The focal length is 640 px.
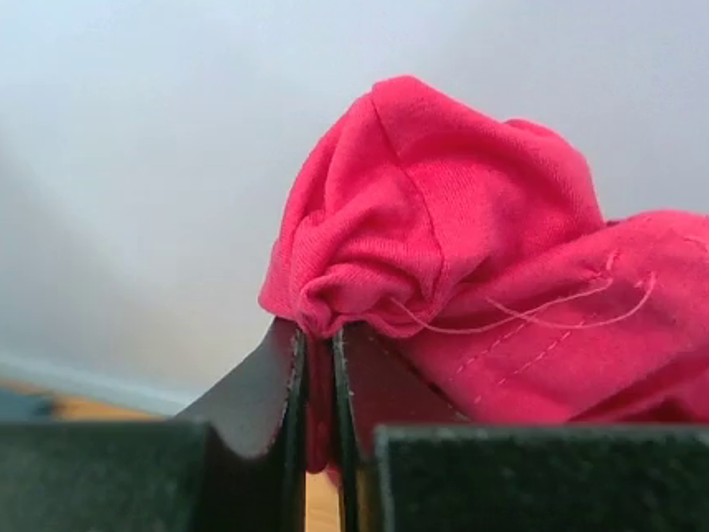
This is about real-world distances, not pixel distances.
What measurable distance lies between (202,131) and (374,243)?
0.487 metres

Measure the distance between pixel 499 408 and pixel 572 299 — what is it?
26 mm

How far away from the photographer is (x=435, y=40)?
46.3 centimetres

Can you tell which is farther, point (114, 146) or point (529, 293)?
point (114, 146)

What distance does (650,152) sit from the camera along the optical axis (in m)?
0.472

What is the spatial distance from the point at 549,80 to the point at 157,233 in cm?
41.7

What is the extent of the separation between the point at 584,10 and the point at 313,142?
23.5cm

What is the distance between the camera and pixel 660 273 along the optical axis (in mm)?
129

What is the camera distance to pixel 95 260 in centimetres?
72.3

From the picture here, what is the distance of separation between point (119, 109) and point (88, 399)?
0.451m

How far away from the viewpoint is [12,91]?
60.2 centimetres

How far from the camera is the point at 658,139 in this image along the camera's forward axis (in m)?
0.464

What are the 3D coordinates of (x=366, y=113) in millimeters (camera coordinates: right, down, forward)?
(2, -29, 122)

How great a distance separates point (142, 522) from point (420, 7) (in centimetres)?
46.7

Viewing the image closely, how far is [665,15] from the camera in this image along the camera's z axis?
412 millimetres

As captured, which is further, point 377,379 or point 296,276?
point 296,276

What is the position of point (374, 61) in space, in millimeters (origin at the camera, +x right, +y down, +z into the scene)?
(15, -157, 485)

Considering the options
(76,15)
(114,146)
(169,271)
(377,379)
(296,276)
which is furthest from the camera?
(169,271)

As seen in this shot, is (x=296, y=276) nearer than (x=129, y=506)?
No

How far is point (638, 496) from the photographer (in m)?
0.033

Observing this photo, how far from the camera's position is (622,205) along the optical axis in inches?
19.88

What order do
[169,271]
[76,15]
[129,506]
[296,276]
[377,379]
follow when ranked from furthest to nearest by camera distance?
1. [169,271]
2. [76,15]
3. [296,276]
4. [377,379]
5. [129,506]

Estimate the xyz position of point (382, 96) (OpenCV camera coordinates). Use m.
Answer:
(0.005, -0.032, 0.120)
